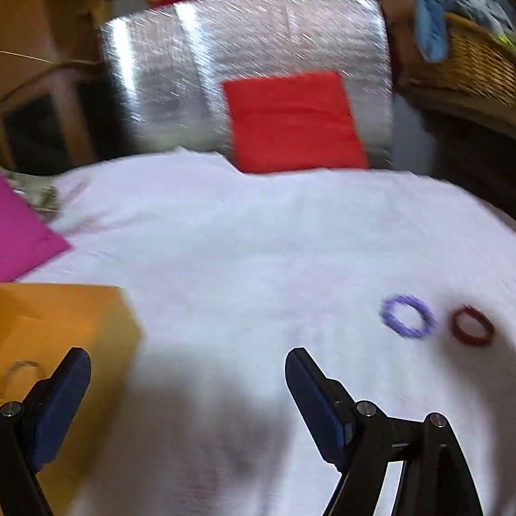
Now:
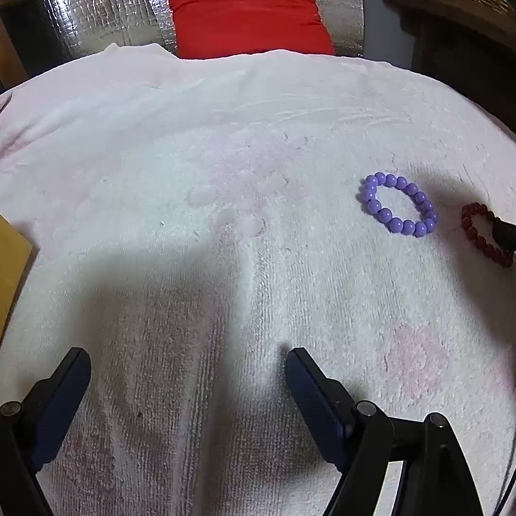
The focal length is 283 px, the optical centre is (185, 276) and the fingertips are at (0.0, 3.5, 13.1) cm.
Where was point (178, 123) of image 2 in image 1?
[250, 246]
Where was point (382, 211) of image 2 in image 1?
[396, 323]
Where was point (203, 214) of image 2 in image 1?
[278, 324]
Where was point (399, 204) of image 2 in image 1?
[408, 316]
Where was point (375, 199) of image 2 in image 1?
[392, 315]
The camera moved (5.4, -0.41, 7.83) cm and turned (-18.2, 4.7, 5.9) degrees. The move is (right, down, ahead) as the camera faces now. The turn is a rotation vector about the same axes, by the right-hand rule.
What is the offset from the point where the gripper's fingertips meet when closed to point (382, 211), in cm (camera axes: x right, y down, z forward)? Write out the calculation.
Same point in image 1: (396, 323)
Lens distortion: too large to triangulate
Depth ≈ 14.0 cm
Right of the camera ≈ 12.2 cm
Down from the camera ≈ -4.0 cm
Offset = (right, down, depth) - fingertips = (12.2, -4.0, 14.0) - (0.0, 3.5, 13.1) = (12.2, -7.5, 0.9) cm
Is that point where the fingertips would close? no
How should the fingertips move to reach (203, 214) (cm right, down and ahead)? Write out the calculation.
Same point in image 1: (278, 324)
Lens distortion: too large to triangulate
Depth ≈ 18.0 cm
Right of the camera = (x - centre x) · depth / focal length = (203 - 185) · 18.0 / 283 = 1.1 cm
Down from the camera = (y - centre y) · depth / focal length = (214 - 276) · 18.0 / 283 = -3.9 cm
Offset = (right, down, depth) - fingertips = (1.1, -3.9, 18.0) - (0.0, 3.5, 13.1) = (1.1, -7.4, 4.9) cm
Is that point where the fingertips would close? no
